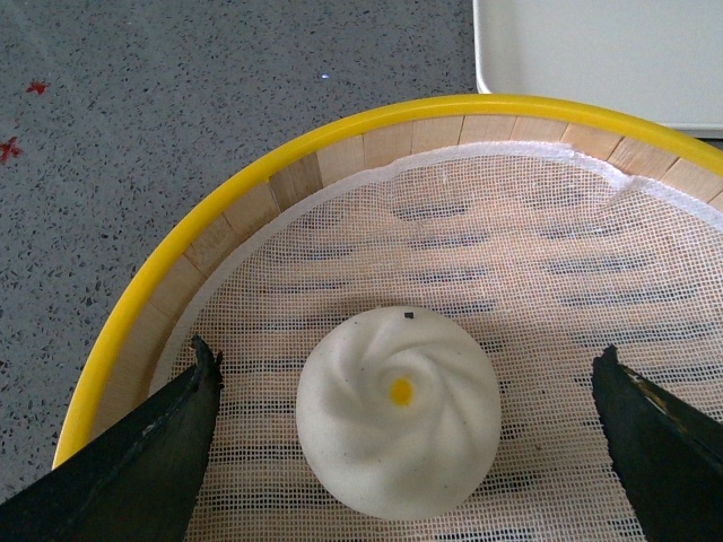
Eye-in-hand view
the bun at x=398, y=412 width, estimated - 5.3 centimetres
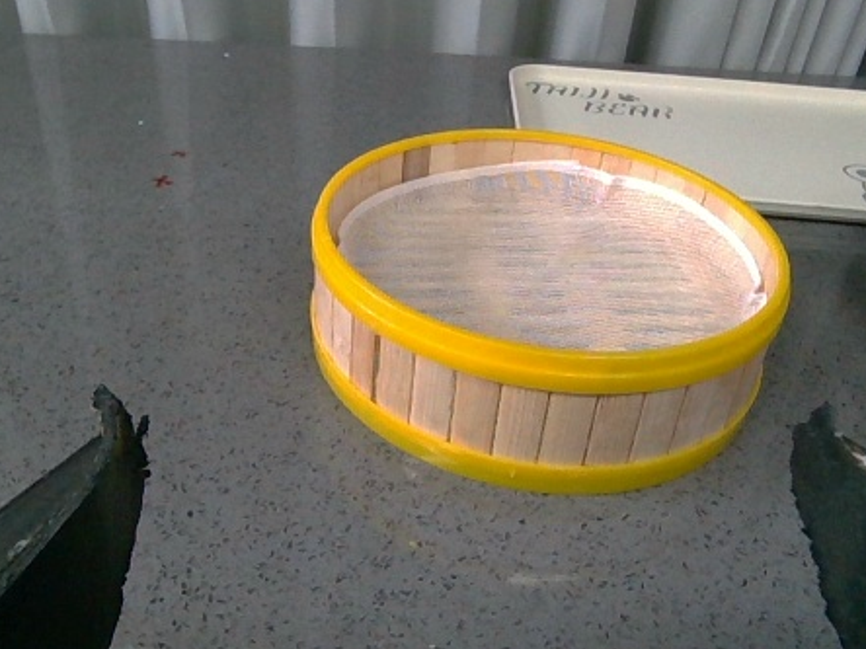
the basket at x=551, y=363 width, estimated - 18.5 centimetres
